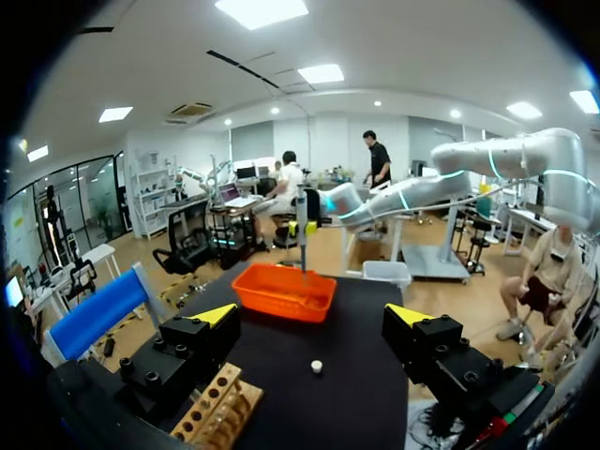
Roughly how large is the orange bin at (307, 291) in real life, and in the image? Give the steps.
Physical size ≈ 31.3 cm
Edge pixels: (233, 282), (331, 300)
Apparent size = √((331 - 233)² + (300 - 282)²) = 100 px
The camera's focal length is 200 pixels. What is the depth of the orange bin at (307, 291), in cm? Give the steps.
Distance from the camera = focal length × physical size / apparent size = 200 × 31.3 / 100 = 62.6 cm
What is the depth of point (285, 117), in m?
4.781
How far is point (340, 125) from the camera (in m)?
4.414
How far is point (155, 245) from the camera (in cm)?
302.8
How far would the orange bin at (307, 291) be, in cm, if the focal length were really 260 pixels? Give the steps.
Distance from the camera = focal length × physical size / apparent size = 260 × 31.3 / 100 = 81.4 cm
